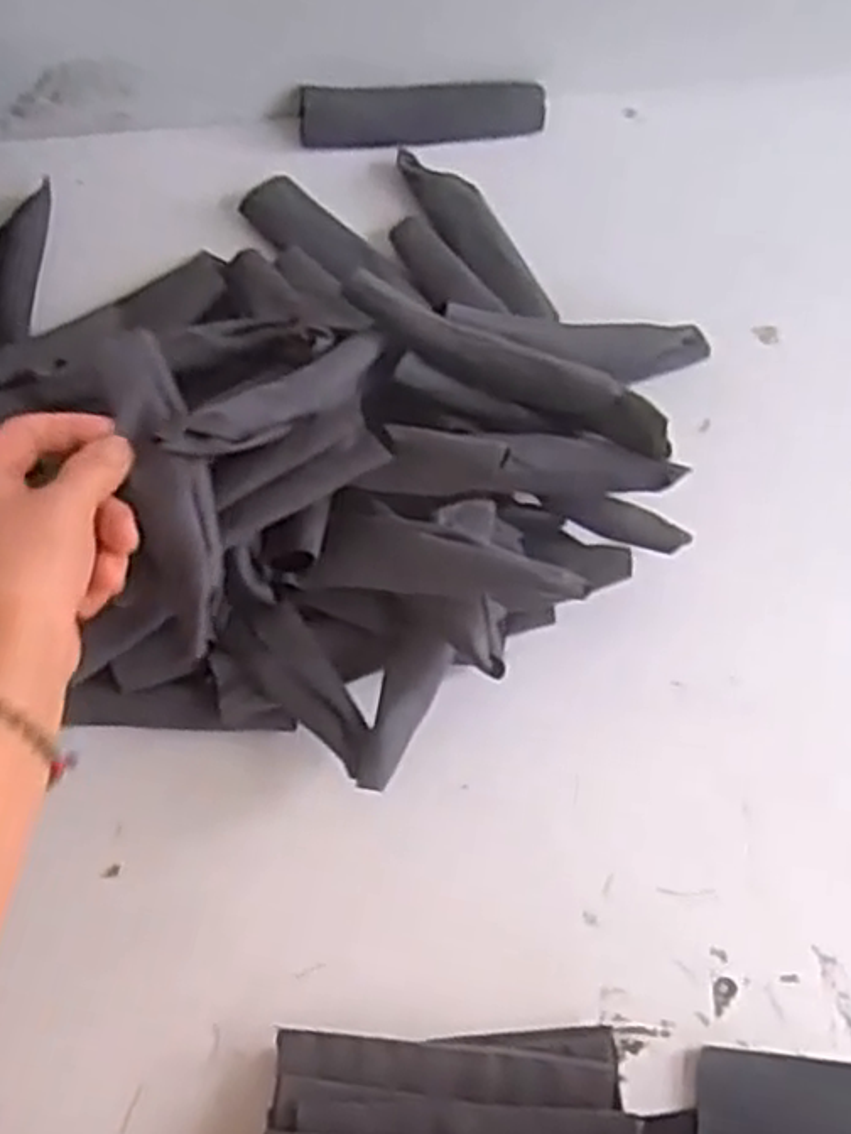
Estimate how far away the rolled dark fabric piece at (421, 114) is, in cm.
69.8
